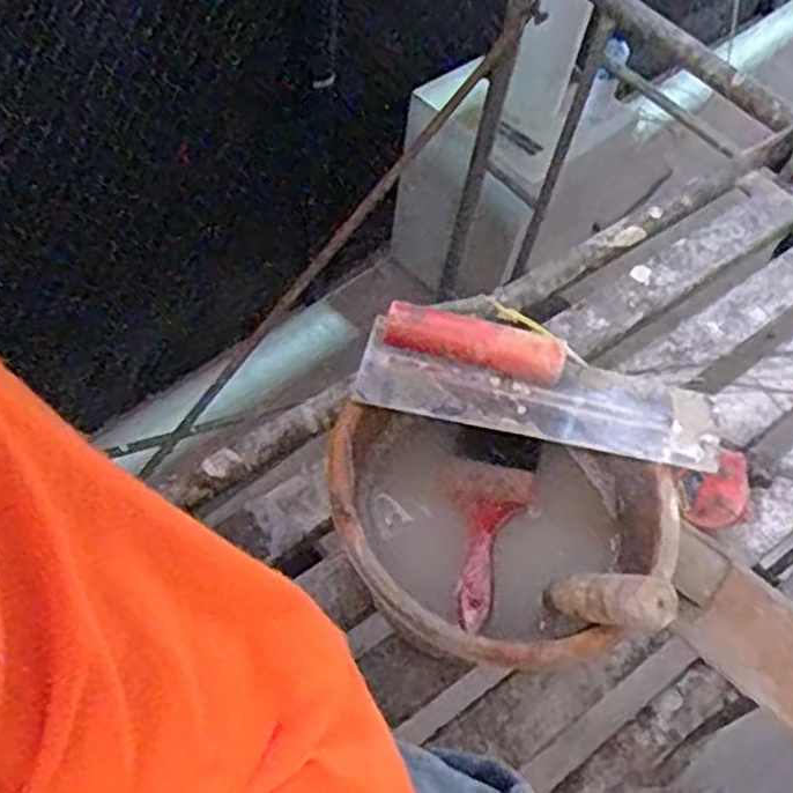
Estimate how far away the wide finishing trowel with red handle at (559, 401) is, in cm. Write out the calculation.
Edges: (364, 350), (716, 422)
Actual size ≈ 28.9 cm
Size in pixels = √((716 − 364)² + (422 − 350)²) = 359 px
Focal length ≈ 840 px
Distance from the camera = focal length × actual size / size in pixels = 840 × 28.9 / 359 = 67.6 cm
